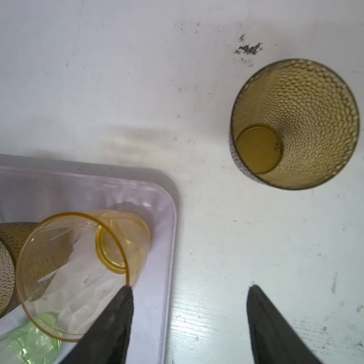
the tray @ (152, 202) left or right of hand ... Left
forward reach from the fingertips to the tray @ (152, 202) ... 13 centimetres
